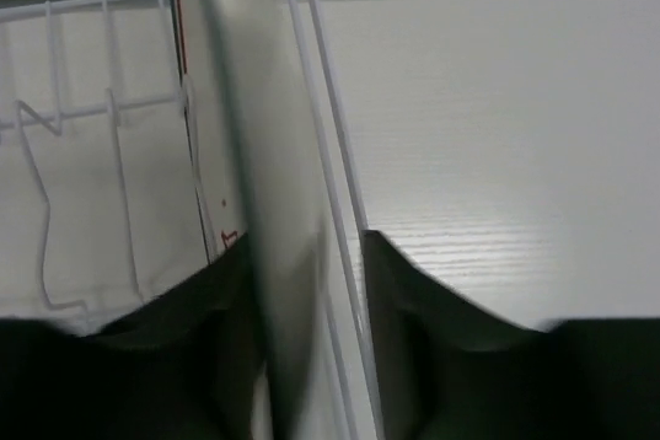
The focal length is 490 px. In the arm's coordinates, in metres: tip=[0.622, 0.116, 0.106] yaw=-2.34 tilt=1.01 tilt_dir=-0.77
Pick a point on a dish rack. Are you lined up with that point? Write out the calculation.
Dish rack: pixel (59, 132)
Spot straight below the gripper: (312, 245)
Offset right in the image ≈ -0.137 m
Offset up in the image ≈ 0.061 m
Image right, in the arm's axes = (cos(yaw), sin(yaw)) = (cos(-2.34), sin(-2.34)) = (-0.696, -0.718)
Image up, in the arm's axes = (-sin(yaw), cos(yaw)) = (0.718, -0.696)
Move = offset right · image right + offset up · image up = -0.137 · (-0.696, -0.718) + 0.061 · (0.718, -0.696) = (0.139, 0.056) m
Target = tip + move = (0.622, 0.116) + (0.139, 0.056) = (0.761, 0.172) m
Distance to move = √(0.139² + 0.056²) = 0.150 m
Lined up (within 0.02 m)? 0.150 ≥ 0.02, so no
